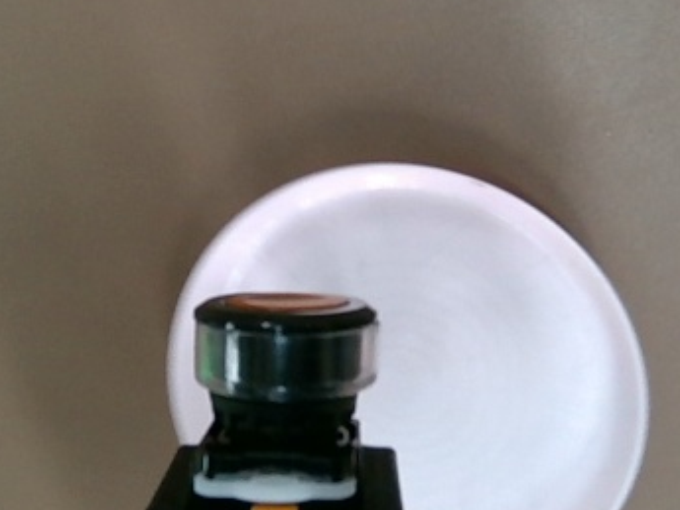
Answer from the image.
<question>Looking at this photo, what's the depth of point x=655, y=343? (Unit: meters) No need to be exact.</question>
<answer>Roughly 0.29 m.</answer>
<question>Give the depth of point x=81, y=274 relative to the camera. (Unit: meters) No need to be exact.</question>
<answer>It's 0.33 m away.</answer>
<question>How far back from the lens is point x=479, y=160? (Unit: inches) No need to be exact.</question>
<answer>Point x=479, y=160 sits about 11 in away.</answer>
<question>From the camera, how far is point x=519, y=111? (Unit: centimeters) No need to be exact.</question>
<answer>Its depth is about 28 cm.</answer>
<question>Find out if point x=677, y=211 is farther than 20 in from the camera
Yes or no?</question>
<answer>no</answer>
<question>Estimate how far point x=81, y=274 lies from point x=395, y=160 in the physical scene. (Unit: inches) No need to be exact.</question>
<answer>My estimate is 6 in.</answer>
